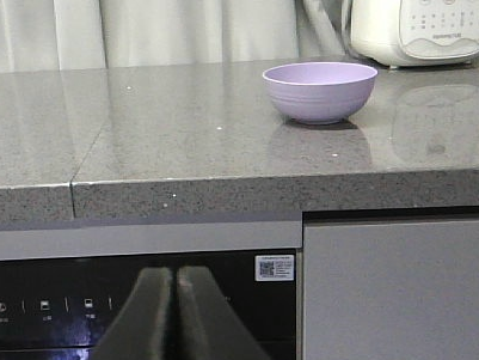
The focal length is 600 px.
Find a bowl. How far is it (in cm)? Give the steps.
Location: (315, 92)
Edge pixels: (268, 93), (369, 93)
Span in pixels = 369 - 268 = 101 px
Physical span ≈ 11.5 cm
Depth = focal length · physical span / span in pixels = 600 · 11.5 / 101 = 68.3 cm
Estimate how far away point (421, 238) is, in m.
0.604
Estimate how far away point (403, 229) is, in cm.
60.1
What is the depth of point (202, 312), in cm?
9.7
